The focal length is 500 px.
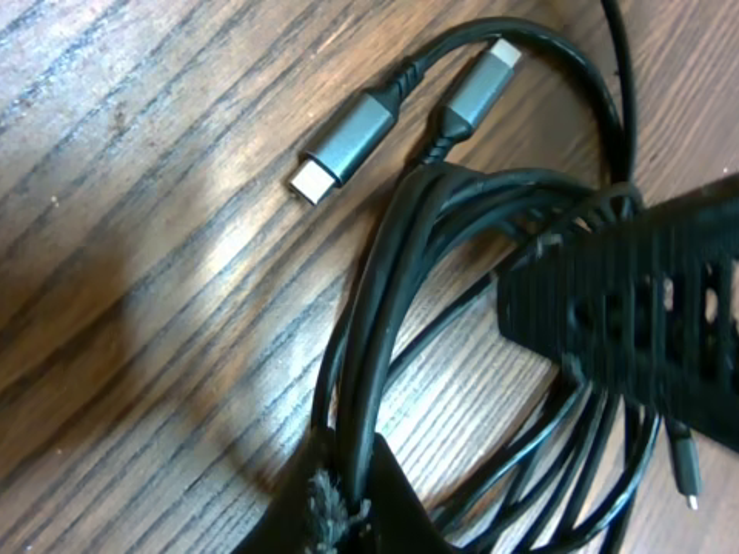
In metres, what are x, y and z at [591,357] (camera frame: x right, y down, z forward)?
(0.042, 0.015, 0.094)

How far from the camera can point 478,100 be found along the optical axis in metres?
0.128

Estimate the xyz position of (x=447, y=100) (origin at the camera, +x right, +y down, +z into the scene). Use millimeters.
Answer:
(19, -44, 127)

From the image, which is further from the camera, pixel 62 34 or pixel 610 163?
pixel 610 163

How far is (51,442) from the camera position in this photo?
0.092 m

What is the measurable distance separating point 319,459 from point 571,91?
0.134m

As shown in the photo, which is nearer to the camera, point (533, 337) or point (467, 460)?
point (533, 337)

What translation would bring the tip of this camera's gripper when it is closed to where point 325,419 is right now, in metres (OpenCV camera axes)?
(-0.007, -0.001, 0.022)

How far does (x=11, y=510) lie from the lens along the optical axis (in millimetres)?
90

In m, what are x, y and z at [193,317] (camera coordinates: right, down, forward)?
(-0.037, 0.008, 0.103)

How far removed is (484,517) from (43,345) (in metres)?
0.133

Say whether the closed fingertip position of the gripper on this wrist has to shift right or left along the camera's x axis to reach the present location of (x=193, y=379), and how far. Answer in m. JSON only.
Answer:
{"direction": "left", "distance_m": 0.034}

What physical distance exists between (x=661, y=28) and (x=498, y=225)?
105mm

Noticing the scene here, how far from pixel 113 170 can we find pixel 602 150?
0.479 ft

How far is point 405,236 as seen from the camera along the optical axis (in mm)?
94

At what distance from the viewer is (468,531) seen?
0.154 meters

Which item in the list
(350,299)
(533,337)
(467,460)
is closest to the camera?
(533,337)

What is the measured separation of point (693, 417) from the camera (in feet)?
0.279

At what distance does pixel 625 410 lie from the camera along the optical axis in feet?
0.594

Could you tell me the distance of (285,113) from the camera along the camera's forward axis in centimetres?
10.8

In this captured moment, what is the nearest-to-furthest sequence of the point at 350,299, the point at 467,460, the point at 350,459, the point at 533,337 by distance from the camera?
the point at 350,459
the point at 533,337
the point at 350,299
the point at 467,460

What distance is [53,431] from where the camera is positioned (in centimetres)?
9.2

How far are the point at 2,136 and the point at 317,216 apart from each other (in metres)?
0.061

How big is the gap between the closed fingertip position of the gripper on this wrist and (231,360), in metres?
0.034

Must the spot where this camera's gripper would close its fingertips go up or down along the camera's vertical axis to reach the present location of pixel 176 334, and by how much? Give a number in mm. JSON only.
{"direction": "up", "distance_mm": 22}

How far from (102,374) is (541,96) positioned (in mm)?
135

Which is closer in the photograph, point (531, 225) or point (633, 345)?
point (633, 345)
